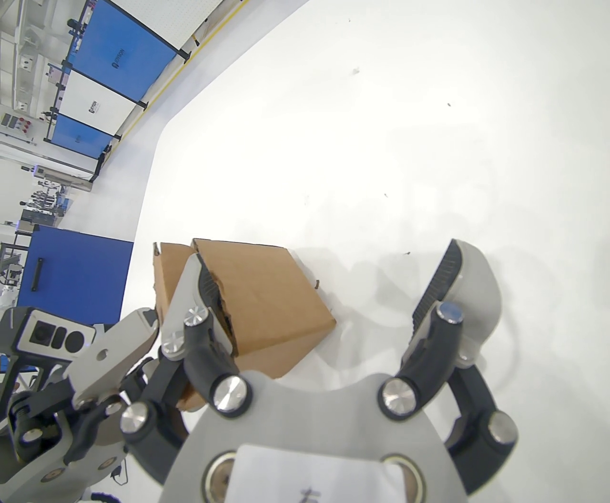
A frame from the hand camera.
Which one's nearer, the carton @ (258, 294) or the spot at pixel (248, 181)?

carton @ (258, 294)

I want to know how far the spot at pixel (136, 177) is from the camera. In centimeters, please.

286.4

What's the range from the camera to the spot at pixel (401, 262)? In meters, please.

0.157

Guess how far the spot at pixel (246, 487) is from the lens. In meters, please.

0.042

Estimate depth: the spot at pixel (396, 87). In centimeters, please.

19.1

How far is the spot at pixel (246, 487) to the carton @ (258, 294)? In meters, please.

0.099

